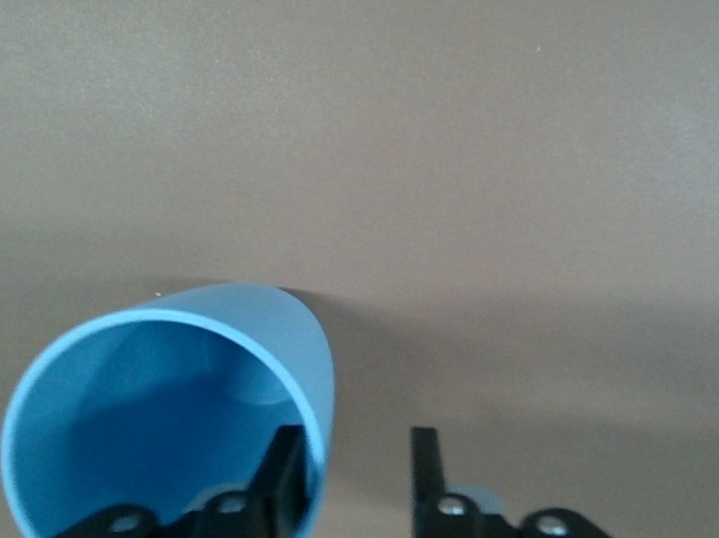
How much distance lies between the cup located at (142,400) and the surface at (364,269), point to point?
1. 51 millimeters 2. 96 millimeters 3. 180 millimeters
=> 2
Camera-to-surface at (9,323) range?
1. 135 millimeters 2. 71 millimeters 3. 38 millimeters 4. 255 millimeters
=> 4
Tell me how far into the scene the cup located at (142,400) sits, measured from the camera.
1. 215 millimeters 2. 111 millimeters 3. 801 millimeters 4. 415 millimeters
=> 1
